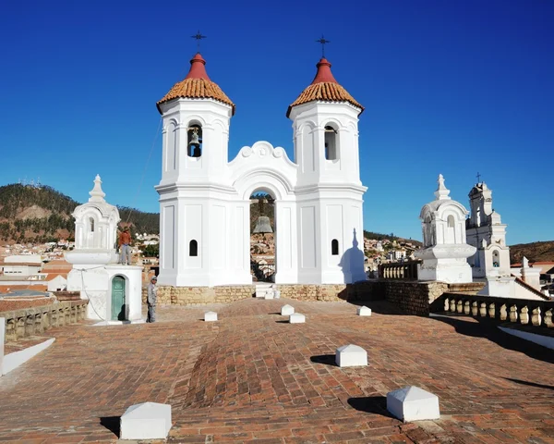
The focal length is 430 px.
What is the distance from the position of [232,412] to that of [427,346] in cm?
585

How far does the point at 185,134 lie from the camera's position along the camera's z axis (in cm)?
1980

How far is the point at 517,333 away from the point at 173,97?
16570 mm

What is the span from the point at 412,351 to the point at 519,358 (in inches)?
107

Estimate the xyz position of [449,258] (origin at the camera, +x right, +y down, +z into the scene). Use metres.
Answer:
(5.01, 1.06, 12.46)

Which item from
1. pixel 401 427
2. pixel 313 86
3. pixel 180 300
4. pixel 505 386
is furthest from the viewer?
pixel 313 86

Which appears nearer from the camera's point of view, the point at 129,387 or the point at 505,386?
the point at 505,386

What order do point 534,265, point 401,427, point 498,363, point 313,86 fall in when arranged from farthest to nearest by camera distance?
1. point 534,265
2. point 313,86
3. point 498,363
4. point 401,427

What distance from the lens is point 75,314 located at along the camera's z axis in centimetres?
1094

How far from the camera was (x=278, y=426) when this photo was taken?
365 cm

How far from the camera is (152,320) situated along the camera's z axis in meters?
12.1

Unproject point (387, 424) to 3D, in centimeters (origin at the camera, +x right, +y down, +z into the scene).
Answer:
(93, 170, 361)

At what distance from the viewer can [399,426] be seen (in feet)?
11.6

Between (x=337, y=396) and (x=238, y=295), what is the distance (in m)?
14.2

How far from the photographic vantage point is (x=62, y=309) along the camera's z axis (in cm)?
1027

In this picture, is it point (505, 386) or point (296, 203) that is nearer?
point (505, 386)

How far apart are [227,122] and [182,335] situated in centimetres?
1359

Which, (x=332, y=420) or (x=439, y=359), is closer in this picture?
(x=332, y=420)

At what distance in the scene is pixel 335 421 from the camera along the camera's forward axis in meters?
3.70

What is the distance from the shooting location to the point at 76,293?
37.4ft

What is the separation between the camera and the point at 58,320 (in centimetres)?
1006

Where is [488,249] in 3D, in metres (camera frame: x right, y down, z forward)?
(12.47, 1.60, 25.22)

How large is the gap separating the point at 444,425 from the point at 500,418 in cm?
56
